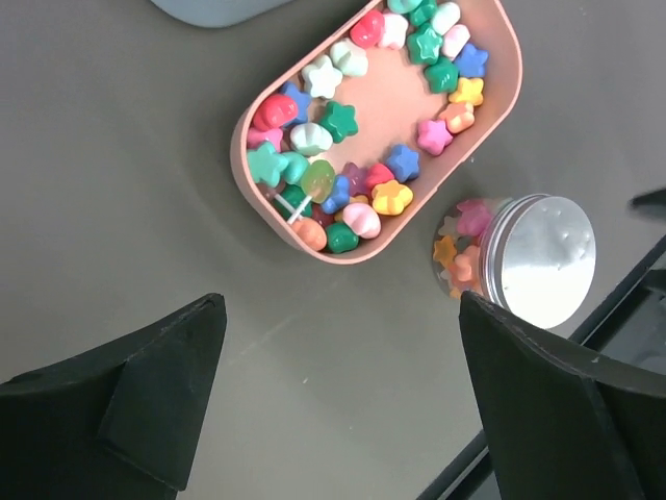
pink tray position in the image = x=380, y=99
z offset the point at x=573, y=247 from the point at x=32, y=297 (metres) = 0.058
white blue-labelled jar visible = No
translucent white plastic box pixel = Translucent white plastic box not found
pixel of the lidded jar = x=541, y=260
